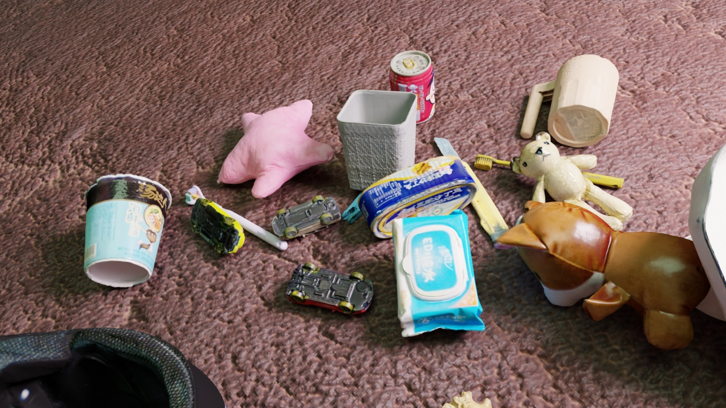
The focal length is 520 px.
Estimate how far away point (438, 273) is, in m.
0.55
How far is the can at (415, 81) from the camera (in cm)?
79.1
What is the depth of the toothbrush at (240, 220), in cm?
72.2
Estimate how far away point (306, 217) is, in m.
0.67
